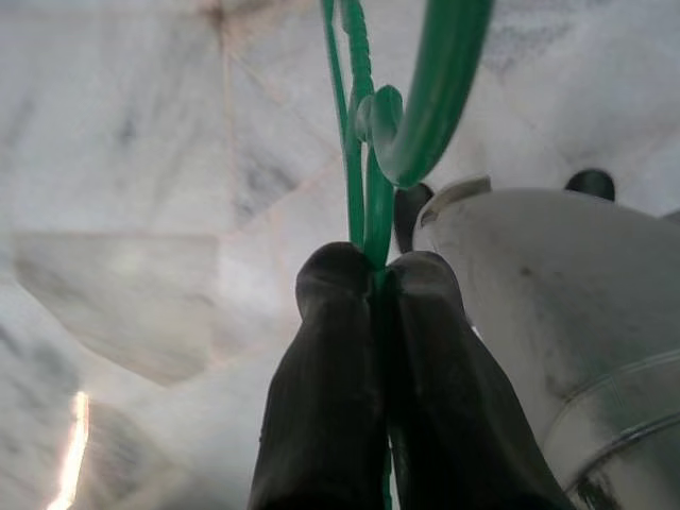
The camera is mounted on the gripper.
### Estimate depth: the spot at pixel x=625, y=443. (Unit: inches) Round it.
approx. 4 in

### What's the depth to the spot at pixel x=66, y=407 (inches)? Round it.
approx. 30 in

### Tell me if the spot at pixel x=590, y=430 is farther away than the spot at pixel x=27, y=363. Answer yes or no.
no

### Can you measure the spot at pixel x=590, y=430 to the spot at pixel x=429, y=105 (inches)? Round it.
approx. 4 in

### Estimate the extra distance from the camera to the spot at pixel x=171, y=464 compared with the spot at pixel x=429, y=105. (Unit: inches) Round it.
approx. 28 in

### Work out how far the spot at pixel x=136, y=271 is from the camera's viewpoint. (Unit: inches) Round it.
approx. 27 in

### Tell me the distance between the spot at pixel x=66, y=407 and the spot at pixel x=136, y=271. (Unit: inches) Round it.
approx. 12 in

